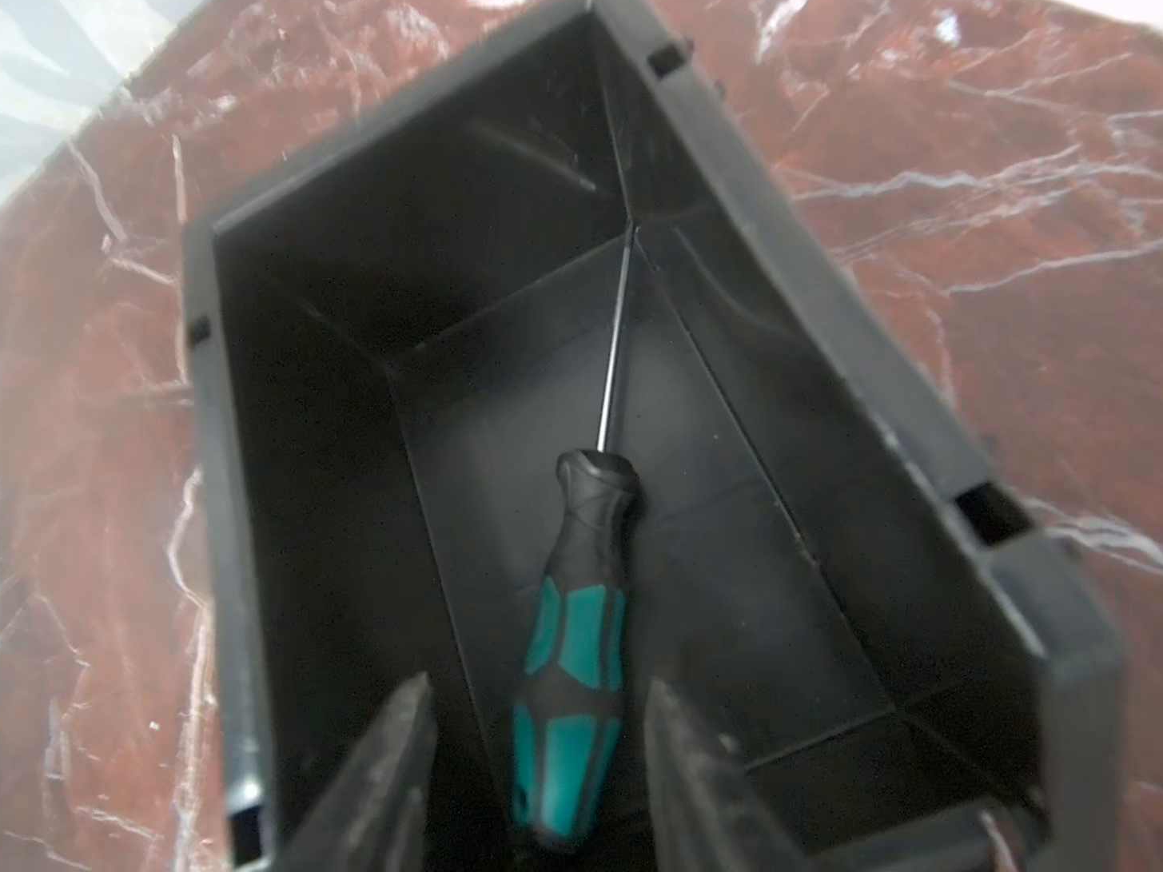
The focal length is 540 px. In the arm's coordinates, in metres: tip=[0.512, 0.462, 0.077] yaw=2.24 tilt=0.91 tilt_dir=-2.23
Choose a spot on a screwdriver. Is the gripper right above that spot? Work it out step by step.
Screwdriver: pixel (571, 674)
Spot straight below the gripper: (569, 688)
Error right in the picture: about 0.000 m
Error up in the picture: about 0.002 m
Picture right, in the arm's axes = (cos(yaw), sin(yaw)) = (cos(2.24), sin(2.24)) = (-0.620, 0.784)
Picture up, in the arm's axes = (-sin(yaw), cos(yaw)) = (-0.784, -0.620)
Move = error right * picture right + error up * picture up = 0.000 * (-0.620, 0.784) + 0.002 * (-0.784, -0.620) = (-0.002, -0.001) m
New position = tip + move = (0.512, 0.462) + (-0.002, -0.001) = (0.510, 0.461) m
Length of the move = sqrt((-0.002)^2 + (-0.001)^2) = 0.002 m
Lined up (within 0.02 m)? 0.002 < 0.02, so yes
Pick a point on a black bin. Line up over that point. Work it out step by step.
Black bin: pixel (469, 234)
Spot straight below the gripper: (569, 688)
Error right in the picture: about -0.022 m
Error up in the picture: about 0.109 m
Picture right, in the arm's axes = (cos(yaw), sin(yaw)) = (cos(2.24), sin(2.24)) = (-0.620, 0.784)
Picture up, in the arm's axes = (-sin(yaw), cos(yaw)) = (-0.784, -0.620)
Move = error right * picture right + error up * picture up = -0.022 * (-0.620, 0.784) + 0.109 * (-0.784, -0.620) = (-0.072, -0.085) m
New position = tip + move = (0.512, 0.462) + (-0.072, -0.085) = (0.440, 0.377) m
Length of the move = sqrt((-0.072)^2 + (-0.085)^2) = 0.111 m
Lined up before the move (within 0.02 m)? 0.111 >= 0.02, so no
